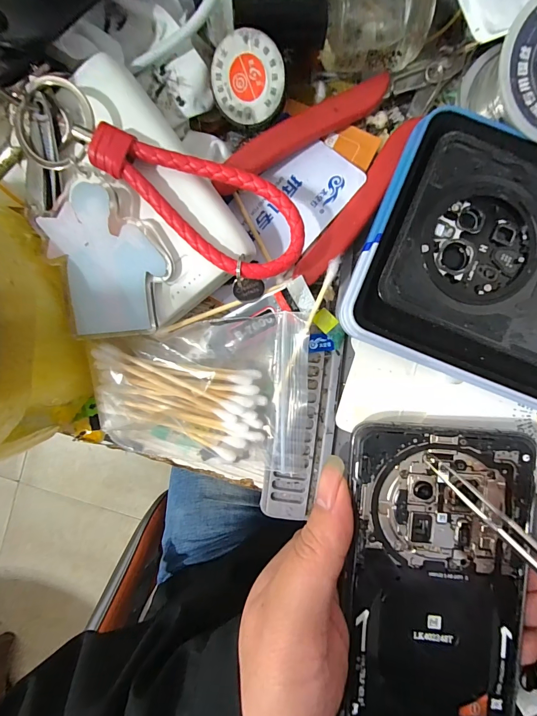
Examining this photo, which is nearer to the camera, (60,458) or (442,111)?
(442,111)

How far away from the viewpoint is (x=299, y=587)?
0.12 meters

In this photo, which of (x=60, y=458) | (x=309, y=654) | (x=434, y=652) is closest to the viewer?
(x=309, y=654)

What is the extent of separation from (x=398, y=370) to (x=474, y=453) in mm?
45

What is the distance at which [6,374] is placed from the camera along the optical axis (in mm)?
122

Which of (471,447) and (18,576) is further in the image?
(18,576)

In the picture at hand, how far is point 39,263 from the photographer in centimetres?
12.9

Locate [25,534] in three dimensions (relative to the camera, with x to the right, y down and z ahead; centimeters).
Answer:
(-69.1, 50.2, 93.0)

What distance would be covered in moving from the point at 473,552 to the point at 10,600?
1.27 metres

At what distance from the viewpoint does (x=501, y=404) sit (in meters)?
0.15

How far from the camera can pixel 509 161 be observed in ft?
0.44

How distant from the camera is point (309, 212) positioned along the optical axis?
15.1cm

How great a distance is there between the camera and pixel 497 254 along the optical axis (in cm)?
13.6

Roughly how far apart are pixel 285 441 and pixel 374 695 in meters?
0.11

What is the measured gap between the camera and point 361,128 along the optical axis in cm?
15.2

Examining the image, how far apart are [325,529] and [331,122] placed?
174 mm

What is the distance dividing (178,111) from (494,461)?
20.3 centimetres

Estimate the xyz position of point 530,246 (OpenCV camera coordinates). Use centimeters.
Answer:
(10.8, -4.6, 13.5)

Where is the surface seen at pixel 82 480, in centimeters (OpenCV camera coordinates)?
(-51.7, 34.2, 90.9)

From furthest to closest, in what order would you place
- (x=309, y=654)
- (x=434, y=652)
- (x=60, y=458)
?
(x=60, y=458)
(x=434, y=652)
(x=309, y=654)

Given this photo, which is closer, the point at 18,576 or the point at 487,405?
the point at 487,405

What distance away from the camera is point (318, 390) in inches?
6.21

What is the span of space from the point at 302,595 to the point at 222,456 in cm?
6.6
